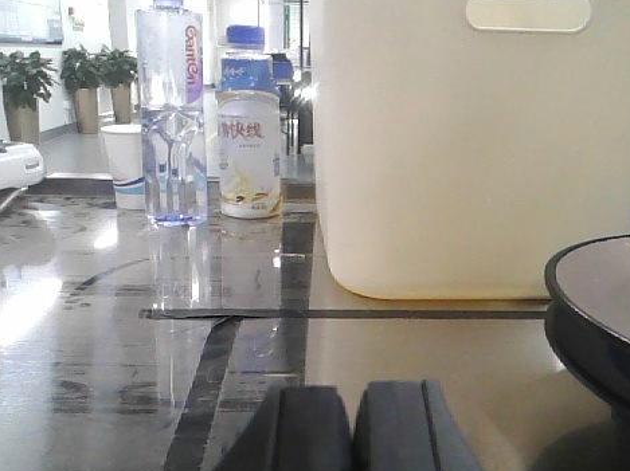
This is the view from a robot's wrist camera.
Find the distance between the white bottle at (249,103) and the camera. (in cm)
Somewhere near 64.0 cm.

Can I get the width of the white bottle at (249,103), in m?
0.059 m, roughly.

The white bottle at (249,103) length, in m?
I'd guess 0.185 m.

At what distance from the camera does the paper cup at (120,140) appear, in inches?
26.5 in.

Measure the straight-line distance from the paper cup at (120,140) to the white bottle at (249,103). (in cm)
About 14.3 cm apart.

